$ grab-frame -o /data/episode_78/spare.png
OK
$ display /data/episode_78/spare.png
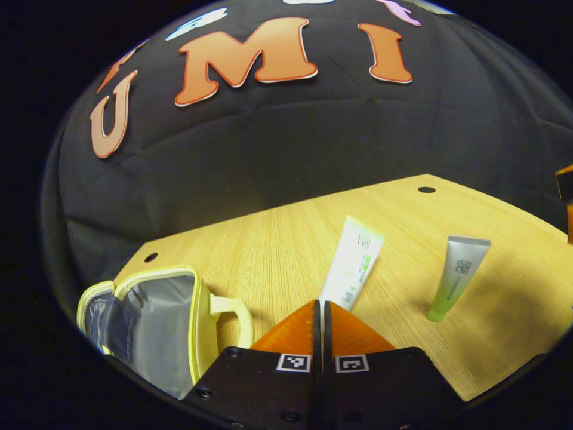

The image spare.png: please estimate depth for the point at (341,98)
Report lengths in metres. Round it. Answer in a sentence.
The range from the camera to the point at (341,98) is 0.45 m.
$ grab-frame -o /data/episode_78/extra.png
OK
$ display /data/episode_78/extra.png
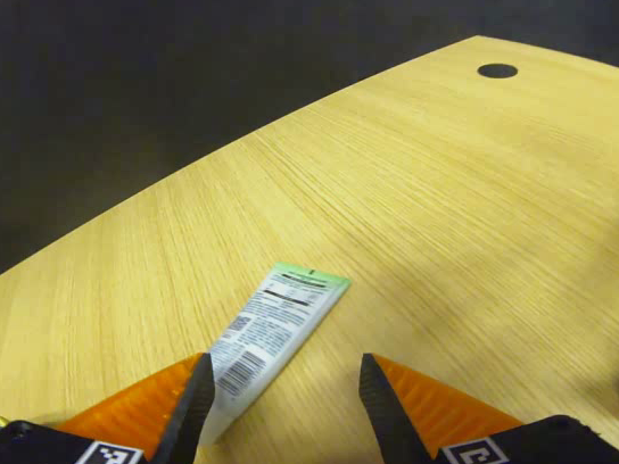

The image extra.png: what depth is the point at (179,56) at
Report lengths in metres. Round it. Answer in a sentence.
From the lens, the point at (179,56) is about 0.34 m away.
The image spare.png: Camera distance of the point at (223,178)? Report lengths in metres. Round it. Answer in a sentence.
By my estimate, the point at (223,178) is 0.53 m from the camera.
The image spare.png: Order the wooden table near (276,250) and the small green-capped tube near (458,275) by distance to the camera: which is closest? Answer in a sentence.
Comparing the wooden table near (276,250) and the small green-capped tube near (458,275), the smaller distance from the camera belongs to the small green-capped tube.
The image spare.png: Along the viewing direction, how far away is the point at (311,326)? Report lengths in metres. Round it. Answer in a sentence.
Seen from the camera, the point at (311,326) lies at a depth of 0.10 m.
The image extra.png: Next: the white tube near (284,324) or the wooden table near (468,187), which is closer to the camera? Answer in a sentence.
Checking the white tube near (284,324) against the wooden table near (468,187), the one with less depth is the white tube.
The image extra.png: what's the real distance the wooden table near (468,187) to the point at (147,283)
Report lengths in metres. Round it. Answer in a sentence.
The distance from the wooden table near (468,187) to the point at (147,283) is 0.30 m.
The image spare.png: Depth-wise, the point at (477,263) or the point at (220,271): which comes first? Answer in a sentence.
From the camera's viewpoint, the closer of the point at (477,263) and the point at (220,271) is the point at (477,263).
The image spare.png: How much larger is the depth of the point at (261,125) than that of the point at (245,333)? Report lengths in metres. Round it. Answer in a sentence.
Taking the point at (245,333) as the reference, the point at (261,125) is farther away by 0.31 m.
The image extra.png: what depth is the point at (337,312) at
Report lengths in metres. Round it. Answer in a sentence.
The camera is separated from the point at (337,312) by 0.24 m.
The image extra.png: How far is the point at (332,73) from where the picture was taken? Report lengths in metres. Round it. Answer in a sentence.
Relative to the camera, the point at (332,73) sits at a depth of 0.45 m.
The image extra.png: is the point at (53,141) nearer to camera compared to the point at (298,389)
No
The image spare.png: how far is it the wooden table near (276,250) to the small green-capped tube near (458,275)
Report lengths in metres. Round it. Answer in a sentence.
The distance separating the wooden table near (276,250) and the small green-capped tube near (458,275) is roughly 0.33 m.
